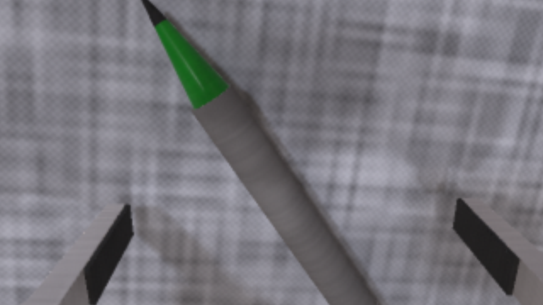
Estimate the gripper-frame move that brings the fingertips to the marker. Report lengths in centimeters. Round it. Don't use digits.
Left by one centimetre, up by one centimetre and back by zero centimetres

